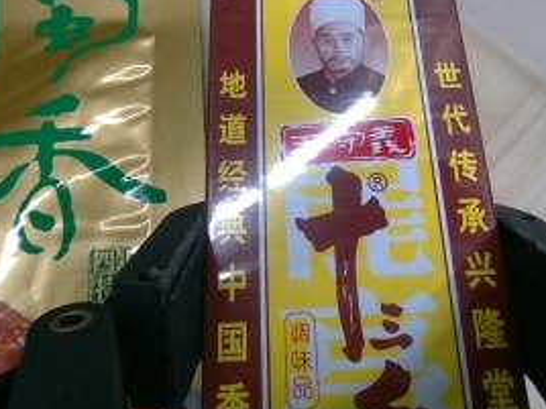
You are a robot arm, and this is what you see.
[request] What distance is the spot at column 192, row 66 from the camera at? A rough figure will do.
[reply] 13 cm
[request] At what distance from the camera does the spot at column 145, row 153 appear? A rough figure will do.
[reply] 12 cm
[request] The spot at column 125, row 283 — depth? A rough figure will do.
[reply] 6 cm
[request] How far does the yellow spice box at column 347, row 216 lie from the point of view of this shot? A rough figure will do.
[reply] 8 cm
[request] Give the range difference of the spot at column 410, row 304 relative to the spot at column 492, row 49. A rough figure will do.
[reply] -5 cm
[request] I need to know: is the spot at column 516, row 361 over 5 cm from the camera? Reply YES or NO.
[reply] YES
